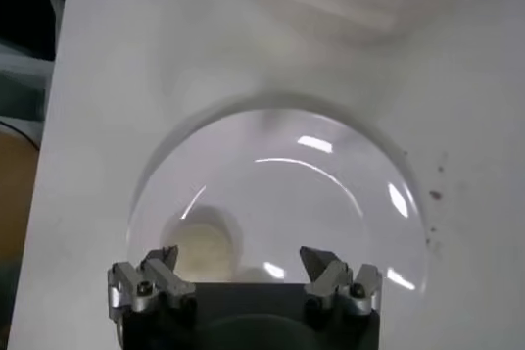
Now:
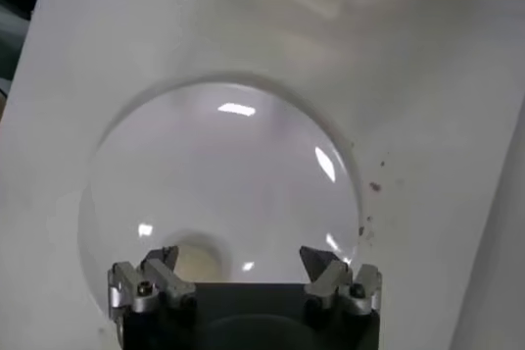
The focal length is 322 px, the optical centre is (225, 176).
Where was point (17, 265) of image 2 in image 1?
[71, 322]
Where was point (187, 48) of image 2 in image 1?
[217, 75]
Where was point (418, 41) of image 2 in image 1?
[464, 32]
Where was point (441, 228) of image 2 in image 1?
[515, 231]
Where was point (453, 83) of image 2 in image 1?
[510, 72]
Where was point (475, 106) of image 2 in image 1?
out of view
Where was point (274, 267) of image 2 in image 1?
hidden
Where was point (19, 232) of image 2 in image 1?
[69, 288]
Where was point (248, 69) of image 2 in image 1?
[284, 88]
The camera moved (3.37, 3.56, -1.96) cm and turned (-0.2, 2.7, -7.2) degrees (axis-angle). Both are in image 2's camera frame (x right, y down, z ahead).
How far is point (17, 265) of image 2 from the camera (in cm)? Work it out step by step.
Match in image 1: (71, 322)
Lens distortion: small
Corrected for the turn = (71, 322) rotated by (0.2, -2.7, 7.2) degrees = (35, 302)
Parallax in y = 302 - 265 = 37 px
Pixels from centre = 302 - 176 = 126 px
Depth = (focal length * move down - pixels from centre * move ahead) / parallax = (322 * 3.56 - 126 * (-1.96)) / 37 = (1146.32 - (-246.96)) / 37 = 1393.28 / 37 = 37.7 cm
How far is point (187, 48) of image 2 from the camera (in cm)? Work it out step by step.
Match in image 1: (217, 75)
Lens distortion: small
Corrected for the turn = (217, 75) rotated by (0.2, -2.7, 7.2) degrees = (215, 72)
Parallax in x = 215 - 187 = 28 px
Pixels from centre = 215 - 225 = -10 px
Depth = (focal length * move right - pixels from centre * move ahead) / parallax = (322 * 3.37 - (-10) * (-1.96)) / 28 = (1085.14 - 19.6) / 28 = 1065.54 / 28 = 38.1 cm
